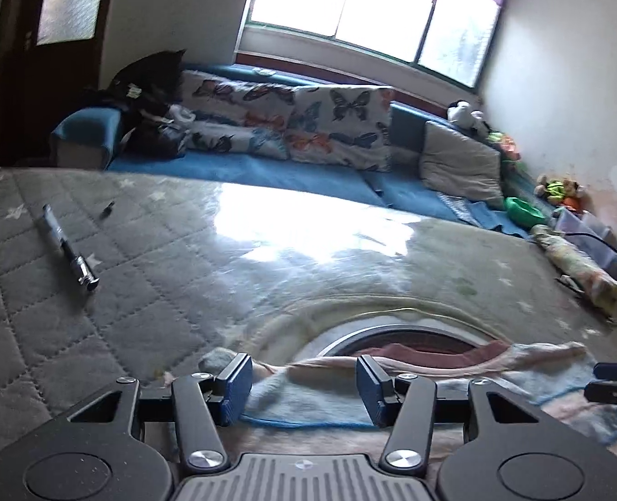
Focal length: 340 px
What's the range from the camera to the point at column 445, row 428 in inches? 7.3
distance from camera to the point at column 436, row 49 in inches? 89.6
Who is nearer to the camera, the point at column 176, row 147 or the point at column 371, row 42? point at column 176, row 147
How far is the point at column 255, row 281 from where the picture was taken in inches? 10.8
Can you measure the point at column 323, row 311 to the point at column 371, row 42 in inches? 102.3
